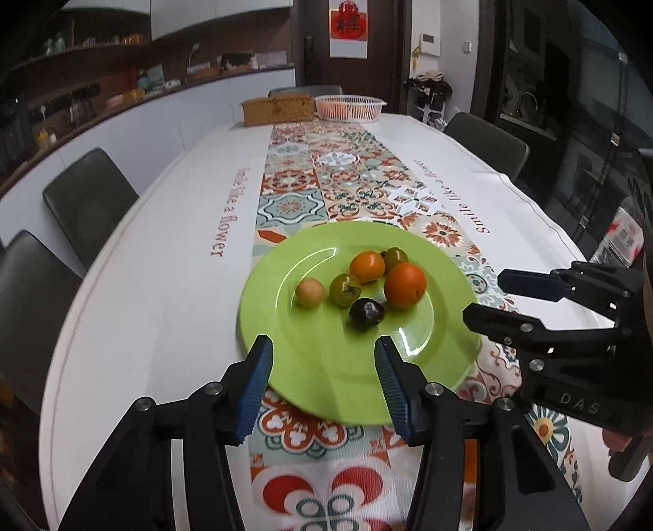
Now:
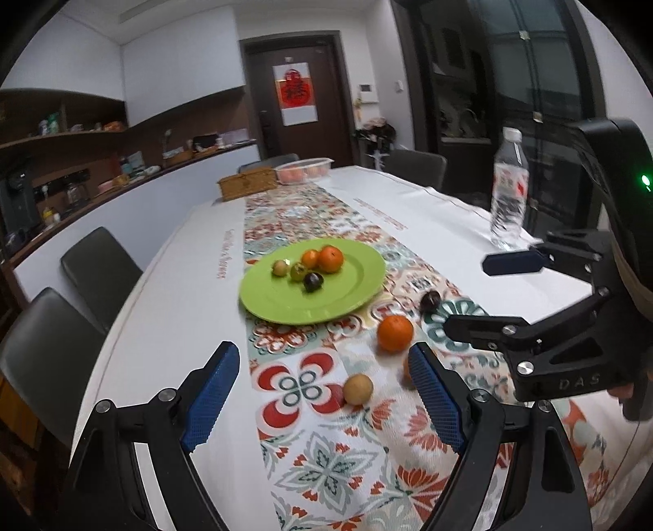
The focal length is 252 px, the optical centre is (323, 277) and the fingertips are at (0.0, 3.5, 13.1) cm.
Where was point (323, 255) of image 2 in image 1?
[393, 273]
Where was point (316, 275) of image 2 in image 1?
[375, 306]
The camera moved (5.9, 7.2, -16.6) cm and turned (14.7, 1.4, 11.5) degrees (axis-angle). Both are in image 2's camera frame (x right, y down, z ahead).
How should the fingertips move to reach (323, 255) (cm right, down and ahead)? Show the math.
Same point in image 1: (393, 273)
Lens distortion: small
Corrected for the turn = (393, 273) rotated by (-14.7, -1.4, -11.5) degrees = (392, 324)
Shift in x = 392 - 323 = 69 px
Pixels from centre = 392 - 323 = 69 px
Depth = (focal length · move right - pixels from centre · move ahead) / shift = (252 · 5.9 - 69 · (-16.6)) / 69 = (1486.8 - (-1145.4)) / 69 = 2632.2 / 69 = 38.1 cm
Right of the camera = (x - centre x) · depth / focal length = (323 - 323) · 38.1 / 252 = 0.0 cm
Down from the camera = (y - centre y) · depth / focal length = (255 - 277) · 38.1 / 252 = -3.3 cm
Offset = (right, down, depth) - fingertips = (0.0, -3.3, 38.1) - (0.0, 3.5, 13.1) = (0.0, -6.8, 25.0) cm
Between the fingers? no
